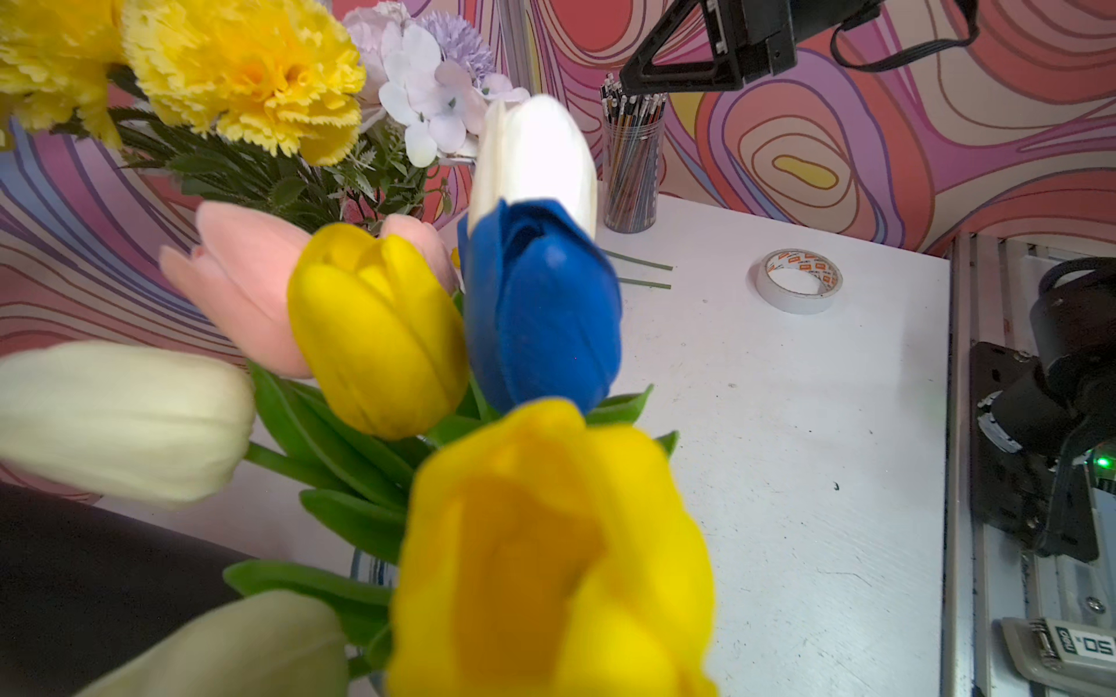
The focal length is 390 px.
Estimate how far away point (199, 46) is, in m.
0.130
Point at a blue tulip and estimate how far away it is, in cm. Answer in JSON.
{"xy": [540, 277], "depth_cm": 6.0}
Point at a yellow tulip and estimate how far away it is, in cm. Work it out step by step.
Pixel: (378, 327)
Edge pixels: (308, 364), (446, 293)
Apparent size = √((446 − 308)² + (364 − 293)²) = 155 px
True size ≈ 3.0 cm
Distance from the camera = focal length × true size / apparent size = 390 × 3.0 / 155 = 7.5 cm
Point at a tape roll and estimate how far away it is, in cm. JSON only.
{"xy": [804, 303], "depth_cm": 45.9}
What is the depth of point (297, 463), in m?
0.111
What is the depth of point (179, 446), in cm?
8.3
